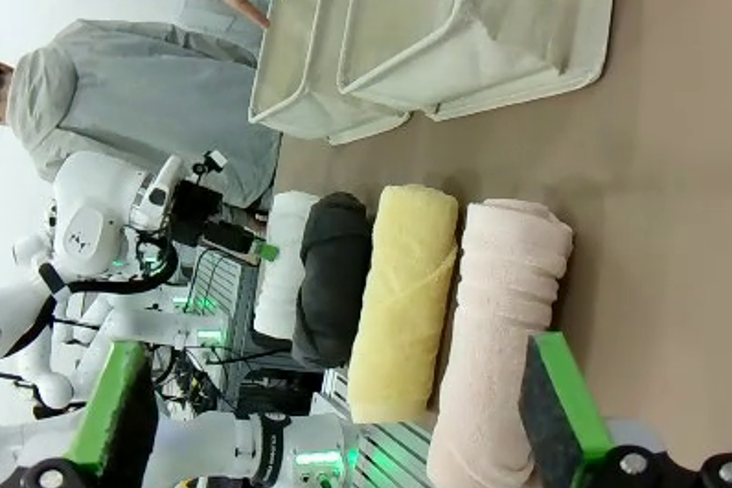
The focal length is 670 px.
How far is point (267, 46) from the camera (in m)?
0.992
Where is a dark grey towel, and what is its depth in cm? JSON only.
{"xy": [335, 247], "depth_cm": 78.2}
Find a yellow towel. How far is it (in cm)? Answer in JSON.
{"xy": [405, 304], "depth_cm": 58.8}
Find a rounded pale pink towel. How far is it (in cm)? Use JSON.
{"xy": [515, 244], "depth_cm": 44.8}
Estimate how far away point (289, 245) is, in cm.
93.3
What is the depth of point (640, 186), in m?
0.424
